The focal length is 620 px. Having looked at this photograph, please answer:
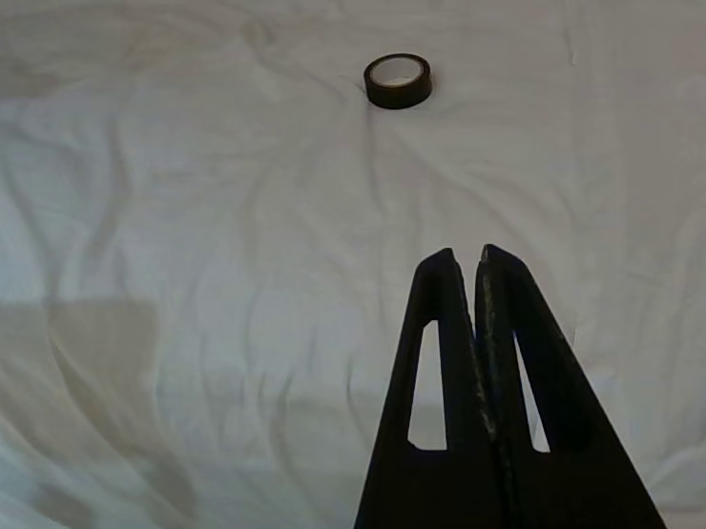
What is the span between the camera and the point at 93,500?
0.393m

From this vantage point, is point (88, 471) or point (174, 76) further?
point (174, 76)

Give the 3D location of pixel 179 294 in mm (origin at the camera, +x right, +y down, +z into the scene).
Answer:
(-97, 18, 367)

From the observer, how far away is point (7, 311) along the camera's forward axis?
38.2 centimetres

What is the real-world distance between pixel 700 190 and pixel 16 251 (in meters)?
0.389

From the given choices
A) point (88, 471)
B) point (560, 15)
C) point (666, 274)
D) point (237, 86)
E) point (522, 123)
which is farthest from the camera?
point (560, 15)

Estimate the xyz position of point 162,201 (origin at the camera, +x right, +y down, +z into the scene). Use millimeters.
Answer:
(-121, -40, 420)

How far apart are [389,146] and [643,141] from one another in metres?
0.177

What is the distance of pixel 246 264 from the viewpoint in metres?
0.371

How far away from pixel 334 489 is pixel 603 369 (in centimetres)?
15.2

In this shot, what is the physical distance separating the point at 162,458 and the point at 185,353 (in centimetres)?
6.2

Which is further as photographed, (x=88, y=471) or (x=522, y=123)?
(x=522, y=123)

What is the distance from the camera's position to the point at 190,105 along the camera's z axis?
1.673ft

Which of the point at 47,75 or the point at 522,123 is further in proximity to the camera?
the point at 47,75

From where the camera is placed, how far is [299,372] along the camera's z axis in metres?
0.330

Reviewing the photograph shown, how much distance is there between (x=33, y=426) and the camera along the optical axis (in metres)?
0.379

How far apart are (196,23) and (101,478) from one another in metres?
0.440

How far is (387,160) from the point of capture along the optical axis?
1.408ft

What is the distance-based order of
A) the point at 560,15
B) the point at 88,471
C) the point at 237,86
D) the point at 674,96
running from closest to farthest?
the point at 674,96 → the point at 88,471 → the point at 237,86 → the point at 560,15

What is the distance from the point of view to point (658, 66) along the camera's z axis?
0.359 metres

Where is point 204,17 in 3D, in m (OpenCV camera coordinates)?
(-0.143, -0.241, 0.639)

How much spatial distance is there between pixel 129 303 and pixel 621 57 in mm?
353

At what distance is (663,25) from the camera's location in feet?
1.254
